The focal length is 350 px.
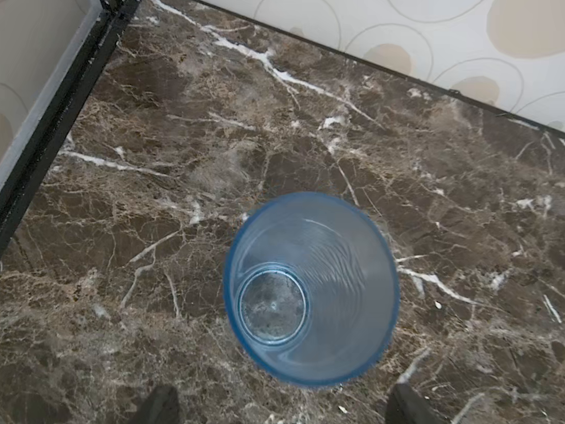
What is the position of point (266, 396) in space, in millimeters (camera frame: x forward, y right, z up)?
(270, -13, -134)

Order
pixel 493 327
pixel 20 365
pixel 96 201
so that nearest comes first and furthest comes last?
1. pixel 20 365
2. pixel 96 201
3. pixel 493 327

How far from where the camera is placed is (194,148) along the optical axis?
0.321 m

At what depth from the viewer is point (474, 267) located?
0.332 m

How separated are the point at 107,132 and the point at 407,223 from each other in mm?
289

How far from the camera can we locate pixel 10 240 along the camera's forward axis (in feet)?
0.891

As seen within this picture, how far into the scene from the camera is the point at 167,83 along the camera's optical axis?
13.24 inches

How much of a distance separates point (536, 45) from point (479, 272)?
22.6 centimetres

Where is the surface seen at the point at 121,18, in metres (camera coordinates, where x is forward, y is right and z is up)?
(0.371, -0.174, 0.195)

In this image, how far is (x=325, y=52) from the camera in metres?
0.380

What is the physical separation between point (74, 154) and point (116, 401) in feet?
0.626

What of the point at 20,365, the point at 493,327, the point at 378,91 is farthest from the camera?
the point at 378,91

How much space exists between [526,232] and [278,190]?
0.258 metres

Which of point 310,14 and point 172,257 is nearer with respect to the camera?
point 172,257

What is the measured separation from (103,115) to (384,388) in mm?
331

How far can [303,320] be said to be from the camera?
0.285 metres

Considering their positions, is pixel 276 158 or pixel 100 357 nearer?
pixel 100 357

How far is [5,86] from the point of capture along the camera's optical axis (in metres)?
0.308

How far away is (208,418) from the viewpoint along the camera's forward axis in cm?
25.9

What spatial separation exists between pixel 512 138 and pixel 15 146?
1.710 feet

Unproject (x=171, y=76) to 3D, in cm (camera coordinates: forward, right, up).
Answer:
(33.9, -10.9, 12.5)

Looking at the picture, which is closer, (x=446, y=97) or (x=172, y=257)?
(x=172, y=257)

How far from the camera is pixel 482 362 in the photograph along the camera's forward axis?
1.004 feet
